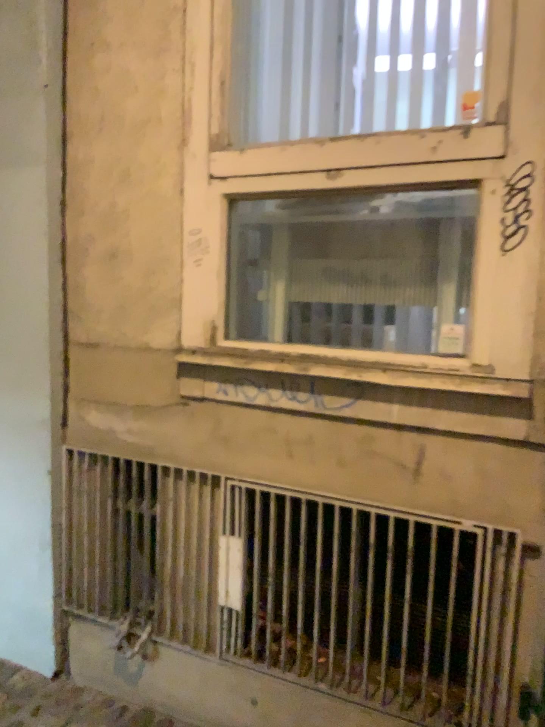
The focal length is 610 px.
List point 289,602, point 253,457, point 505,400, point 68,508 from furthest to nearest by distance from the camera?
1. point 68,508
2. point 289,602
3. point 253,457
4. point 505,400

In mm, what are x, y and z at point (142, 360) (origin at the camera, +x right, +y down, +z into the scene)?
(-429, 17, 2020)

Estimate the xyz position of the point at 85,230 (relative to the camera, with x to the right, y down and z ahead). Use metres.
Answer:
(-0.64, -0.43, 2.09)

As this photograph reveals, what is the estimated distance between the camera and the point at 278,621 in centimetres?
197

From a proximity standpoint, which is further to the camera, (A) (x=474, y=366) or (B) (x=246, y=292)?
(B) (x=246, y=292)

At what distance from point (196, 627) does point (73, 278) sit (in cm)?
125

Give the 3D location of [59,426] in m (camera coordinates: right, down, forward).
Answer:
(-0.77, 0.26, 2.21)

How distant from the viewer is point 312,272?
76.2 inches

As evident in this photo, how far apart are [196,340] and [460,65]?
1052 mm

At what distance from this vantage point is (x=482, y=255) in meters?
1.50

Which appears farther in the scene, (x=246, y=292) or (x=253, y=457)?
(x=246, y=292)

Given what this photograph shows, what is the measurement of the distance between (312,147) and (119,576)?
1573mm

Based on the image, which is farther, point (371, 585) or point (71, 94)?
point (71, 94)

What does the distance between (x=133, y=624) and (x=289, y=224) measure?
1476 millimetres

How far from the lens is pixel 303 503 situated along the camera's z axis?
6.68 feet

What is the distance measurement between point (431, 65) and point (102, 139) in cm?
107

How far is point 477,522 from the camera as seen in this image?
155 cm

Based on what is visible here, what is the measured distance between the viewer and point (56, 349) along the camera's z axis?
219cm

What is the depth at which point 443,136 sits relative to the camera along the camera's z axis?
1.51 m

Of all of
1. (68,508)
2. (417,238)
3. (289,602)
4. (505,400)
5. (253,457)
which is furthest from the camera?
(68,508)

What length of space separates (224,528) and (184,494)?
0.18m

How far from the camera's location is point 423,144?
153 centimetres

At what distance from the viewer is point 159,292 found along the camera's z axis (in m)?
1.96
